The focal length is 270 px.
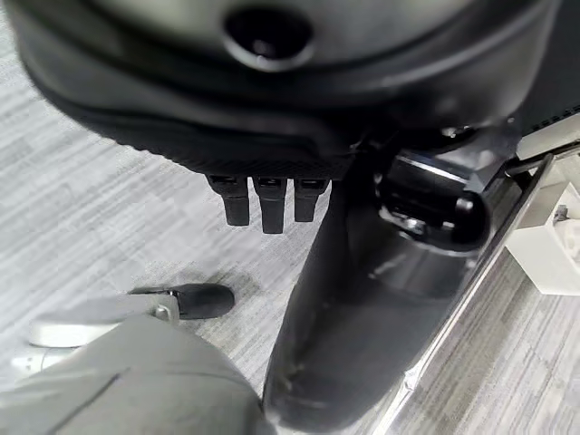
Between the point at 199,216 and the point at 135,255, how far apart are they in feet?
0.479

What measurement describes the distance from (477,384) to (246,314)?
690mm

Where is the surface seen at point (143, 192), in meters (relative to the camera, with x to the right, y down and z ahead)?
(-0.336, -0.074, 0.575)

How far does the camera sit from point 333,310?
6.9cm

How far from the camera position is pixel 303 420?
0.088 m

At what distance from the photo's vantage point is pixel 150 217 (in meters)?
0.574

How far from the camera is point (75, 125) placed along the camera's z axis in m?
0.550

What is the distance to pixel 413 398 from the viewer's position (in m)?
0.710

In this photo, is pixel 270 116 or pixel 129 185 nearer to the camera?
pixel 270 116

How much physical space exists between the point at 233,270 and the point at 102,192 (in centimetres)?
30.3

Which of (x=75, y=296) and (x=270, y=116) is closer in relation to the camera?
(x=270, y=116)

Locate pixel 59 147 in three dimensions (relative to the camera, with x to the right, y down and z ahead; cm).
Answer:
(-48.1, -15.9, 53.6)

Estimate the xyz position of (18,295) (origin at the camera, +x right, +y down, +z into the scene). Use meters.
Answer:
(-0.510, 0.121, 0.483)

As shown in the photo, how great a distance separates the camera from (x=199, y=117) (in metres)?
0.059

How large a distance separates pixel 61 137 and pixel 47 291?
11.73 inches

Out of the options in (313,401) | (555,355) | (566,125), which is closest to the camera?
(313,401)

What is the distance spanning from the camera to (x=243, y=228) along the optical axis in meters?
0.634

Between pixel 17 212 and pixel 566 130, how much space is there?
1227 mm

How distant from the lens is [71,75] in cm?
5.2

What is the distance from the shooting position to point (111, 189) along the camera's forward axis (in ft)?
1.827

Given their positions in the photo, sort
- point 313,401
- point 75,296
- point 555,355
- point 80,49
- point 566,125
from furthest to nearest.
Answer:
point 555,355 > point 566,125 > point 75,296 > point 313,401 > point 80,49
